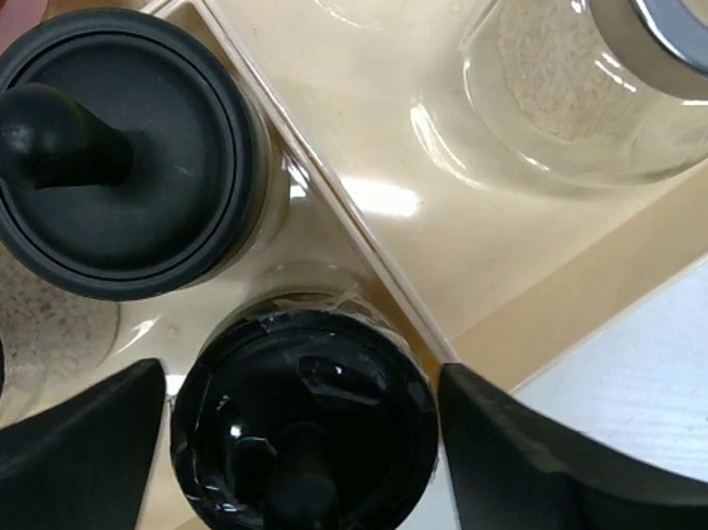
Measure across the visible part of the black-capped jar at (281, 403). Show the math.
Physical size: about 5.9 cm
Endpoints: (217, 331), (393, 529)
Size in pixels = sqrt((393 - 217)^2 + (529 - 331)^2) = 265 px
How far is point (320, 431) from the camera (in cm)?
12.3
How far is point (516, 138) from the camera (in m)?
0.230
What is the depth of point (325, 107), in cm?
22.8
